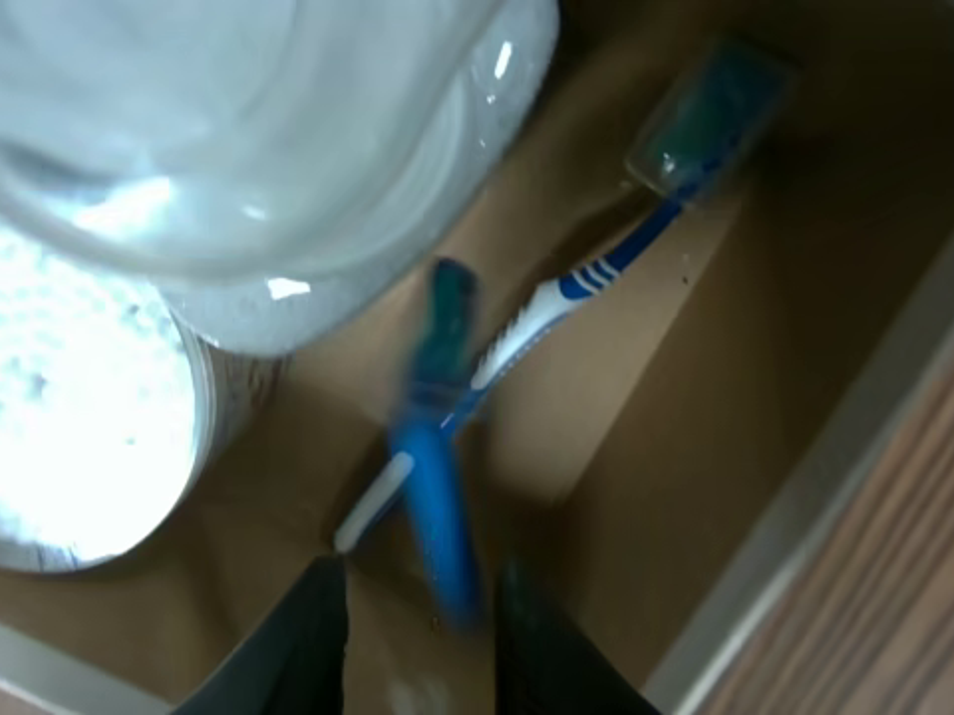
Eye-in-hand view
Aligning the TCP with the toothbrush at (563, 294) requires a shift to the right.
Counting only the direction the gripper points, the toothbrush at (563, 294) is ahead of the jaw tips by ten centimetres.
